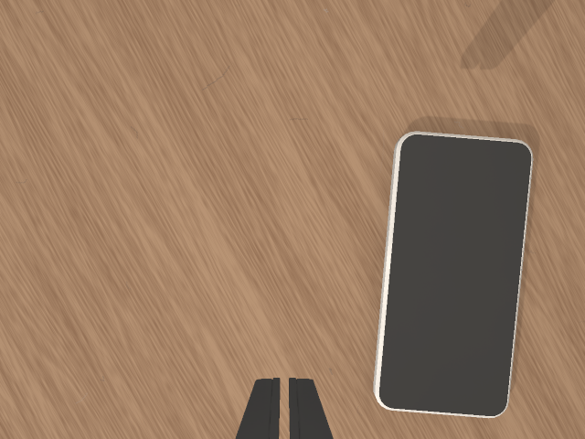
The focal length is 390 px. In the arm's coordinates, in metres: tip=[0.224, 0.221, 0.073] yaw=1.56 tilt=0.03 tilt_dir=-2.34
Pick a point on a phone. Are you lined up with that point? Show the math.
Phone: at (452, 273)
Where the gripper would land: (288, 308)
Gap right in the picture ≈ 0.092 m
Gap up in the picture ≈ 0.023 m
Picture right, in the arm's axes = (cos(yaw), sin(yaw)) = (cos(1.56), sin(1.56)) = (0.011, 1.000)
Picture up, in the arm's axes = (-sin(yaw), cos(yaw)) = (-1.000, 0.011)
Move = gap right × picture right + gap up × picture up = 0.092 × (0.011, 1.000) + 0.023 × (-1.000, 0.011) = (-0.022, 0.092) m
New position = tip + move = (0.224, 0.221) + (-0.022, 0.092) = (0.202, 0.313) m
Distance to move = √((-0.022)² + 0.092²) = 0.095 m
Lined up (within 0.02 m)? 0.095 ≥ 0.02, so no
